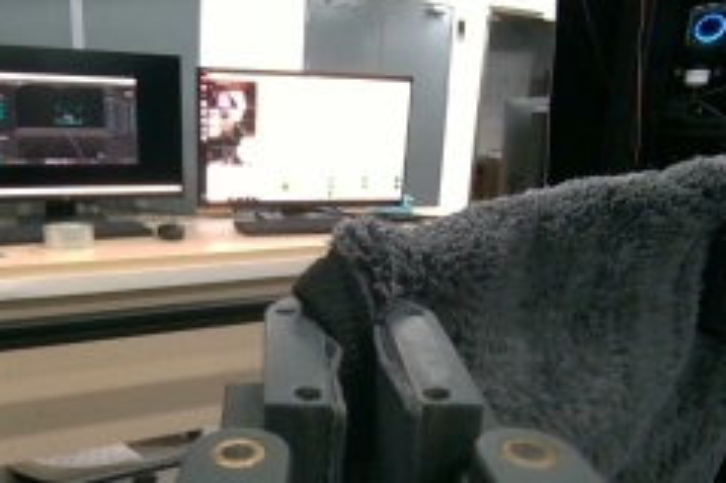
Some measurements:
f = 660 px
Prompt: Tell me the distance from the viewpoint to the monitor at pixel x=302, y=147.
Response: 1.8 m

Prompt: Width of the monitor at pixel x=302, y=147 greater than 0.1 m? (yes/no)
Response: yes

Prompt: From end to end, how long is the monitor at pixel x=302, y=147?
Response: 0.6 m

